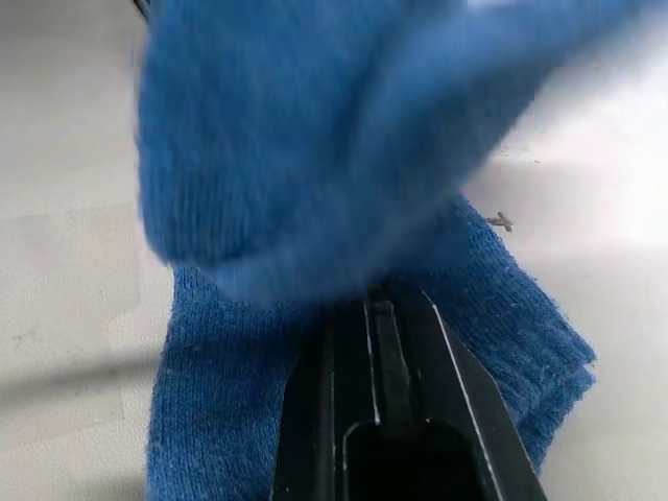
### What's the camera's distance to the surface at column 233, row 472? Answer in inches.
About 2.9in

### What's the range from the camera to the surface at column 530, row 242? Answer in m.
About 0.115m

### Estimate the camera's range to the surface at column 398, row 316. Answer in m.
About 0.076m

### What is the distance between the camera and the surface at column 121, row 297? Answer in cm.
About 9.7cm

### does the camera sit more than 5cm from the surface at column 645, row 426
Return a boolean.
True

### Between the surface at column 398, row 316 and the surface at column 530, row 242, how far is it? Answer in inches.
About 2.4in

